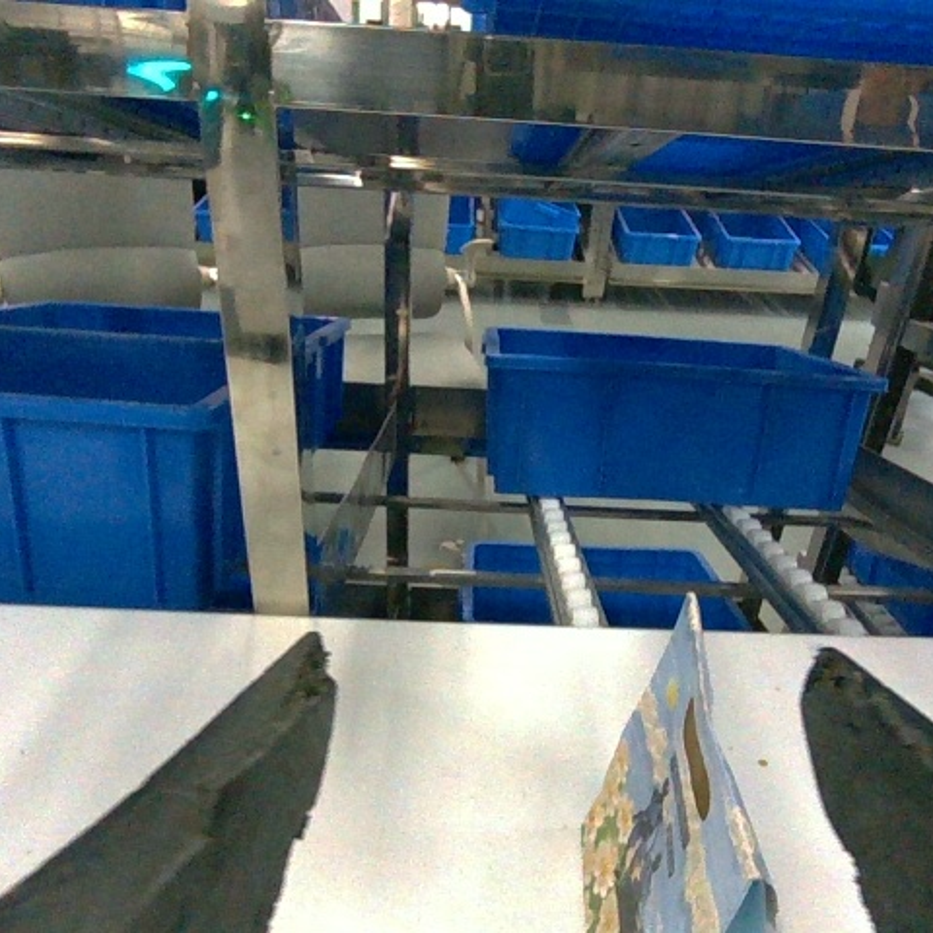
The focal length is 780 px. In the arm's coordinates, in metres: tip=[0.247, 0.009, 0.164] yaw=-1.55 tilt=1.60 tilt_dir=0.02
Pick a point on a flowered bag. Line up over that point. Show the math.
Flowered bag: at (677, 827)
Going straight down, the gripper lands: below the picture
Gap right in the picture ~ 0.062 m
Gap up in the picture ~ 0.108 m
Picture right, in the arm's axes = (cos(yaw), sin(yaw)) = (cos(-1.55), sin(-1.55)) = (0.021, -1.000)
Picture up, in the arm's axes = (-sin(yaw), cos(yaw)) = (1.000, 0.021)
Move = gap right * picture right + gap up * picture up = 0.062 * (0.021, -1.000) + 0.108 * (1.000, 0.021) = (0.109, -0.060) m
New position = tip + move = (0.247, 0.009) + (0.109, -0.060) = (0.356, -0.051) m
Distance to move = sqrt(0.109**2 + (-0.060)**2) = 0.124 m
Lined up before the move (within 0.02 m)? 0.124 >= 0.02, so no
